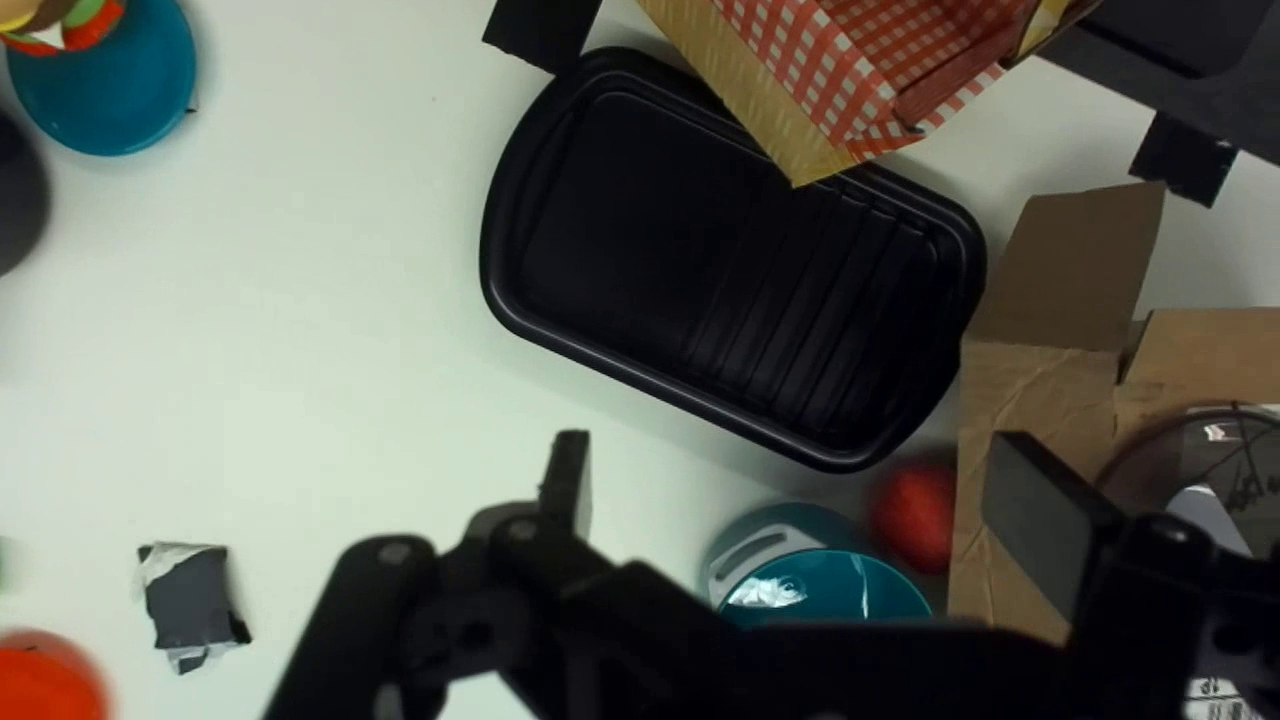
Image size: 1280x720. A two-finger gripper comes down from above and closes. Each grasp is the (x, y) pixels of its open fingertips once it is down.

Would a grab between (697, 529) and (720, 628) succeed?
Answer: No

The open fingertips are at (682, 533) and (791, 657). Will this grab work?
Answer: Yes

